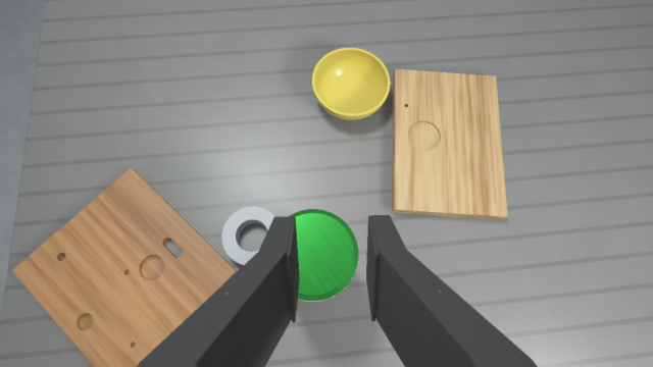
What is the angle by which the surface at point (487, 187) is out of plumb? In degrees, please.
90 deg

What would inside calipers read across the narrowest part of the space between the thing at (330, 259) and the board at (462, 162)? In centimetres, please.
6.8 cm

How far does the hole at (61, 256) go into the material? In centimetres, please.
0.7 cm

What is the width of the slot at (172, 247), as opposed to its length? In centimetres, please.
1.0 cm

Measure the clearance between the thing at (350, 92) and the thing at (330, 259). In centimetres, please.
12.5 cm

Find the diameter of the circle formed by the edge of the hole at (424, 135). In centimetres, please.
3.6 cm

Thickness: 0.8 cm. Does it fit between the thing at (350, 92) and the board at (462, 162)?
yes

